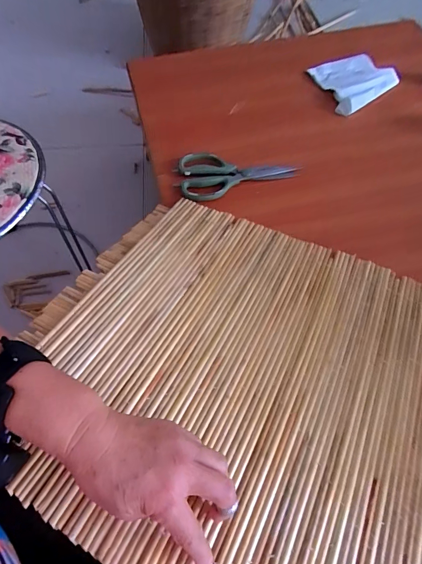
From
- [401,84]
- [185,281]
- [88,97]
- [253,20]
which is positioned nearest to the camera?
[185,281]

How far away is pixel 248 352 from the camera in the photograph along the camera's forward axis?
0.419 m

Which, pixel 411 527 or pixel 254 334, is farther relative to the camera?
pixel 254 334

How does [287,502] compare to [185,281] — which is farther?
[185,281]

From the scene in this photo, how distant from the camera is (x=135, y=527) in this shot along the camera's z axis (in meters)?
0.282

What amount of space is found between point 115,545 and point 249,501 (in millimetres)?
122

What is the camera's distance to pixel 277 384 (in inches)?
15.46

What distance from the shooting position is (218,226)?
1.895 feet

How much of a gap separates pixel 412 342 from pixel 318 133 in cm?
45.2

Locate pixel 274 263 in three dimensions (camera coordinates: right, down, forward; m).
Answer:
(0.091, -0.024, 0.537)

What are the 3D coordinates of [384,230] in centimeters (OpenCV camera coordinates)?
(27.7, -7.8, 61.2)

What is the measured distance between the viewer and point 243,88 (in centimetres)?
79.1

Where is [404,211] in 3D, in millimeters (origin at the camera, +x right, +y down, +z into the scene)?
(312, -110, 625)

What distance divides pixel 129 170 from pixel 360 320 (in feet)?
2.629

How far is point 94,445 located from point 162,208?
0.435 m

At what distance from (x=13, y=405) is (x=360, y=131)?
741 mm

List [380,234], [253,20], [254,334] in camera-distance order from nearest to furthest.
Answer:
[254,334] < [380,234] < [253,20]

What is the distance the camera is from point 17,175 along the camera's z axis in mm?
540

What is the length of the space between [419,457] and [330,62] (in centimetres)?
82.5

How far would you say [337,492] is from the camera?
0.326 metres

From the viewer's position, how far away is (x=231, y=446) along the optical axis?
341mm

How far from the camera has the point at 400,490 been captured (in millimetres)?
338

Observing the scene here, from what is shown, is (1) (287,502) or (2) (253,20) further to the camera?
(2) (253,20)
